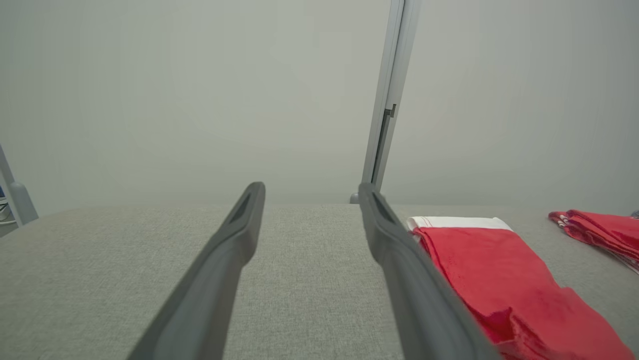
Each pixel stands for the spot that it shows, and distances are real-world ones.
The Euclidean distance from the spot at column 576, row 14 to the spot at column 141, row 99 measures 1105 mm.
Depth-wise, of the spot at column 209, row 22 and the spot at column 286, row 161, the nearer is the spot at column 209, row 22.
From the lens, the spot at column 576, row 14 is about 571 mm away.
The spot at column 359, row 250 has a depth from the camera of 308 mm.
